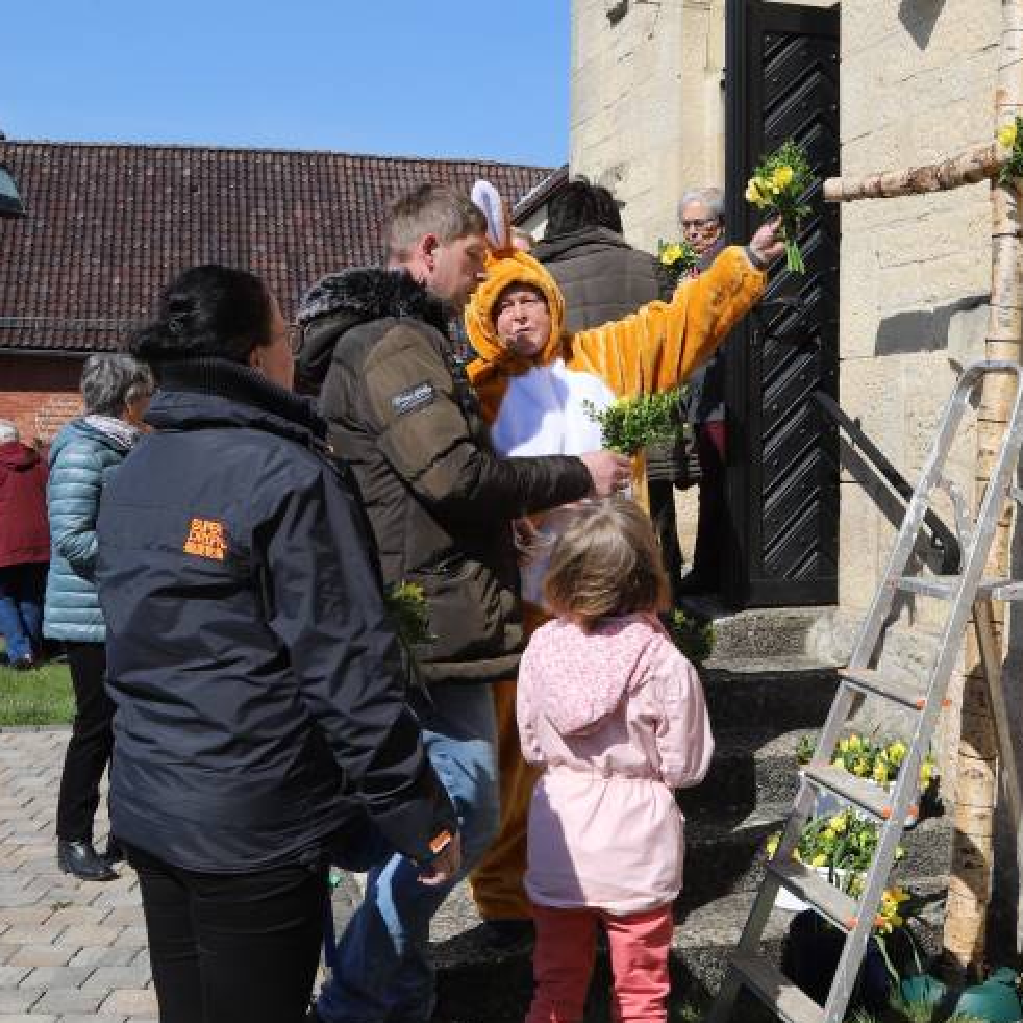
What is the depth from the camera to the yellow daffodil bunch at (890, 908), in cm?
409.0
